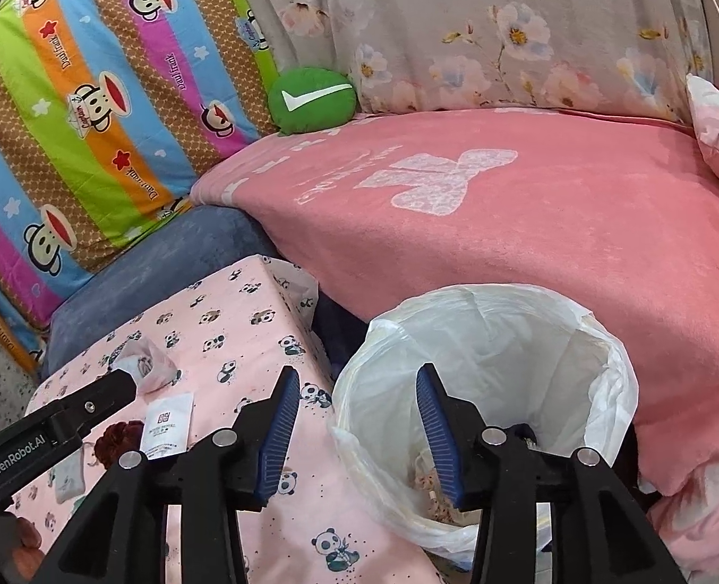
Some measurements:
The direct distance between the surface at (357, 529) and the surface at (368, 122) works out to 111.9 centimetres.
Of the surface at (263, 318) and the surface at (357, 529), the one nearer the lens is the surface at (357, 529).
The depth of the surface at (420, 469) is 37.5 centimetres.
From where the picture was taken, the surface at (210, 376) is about 35.4 centimetres away.
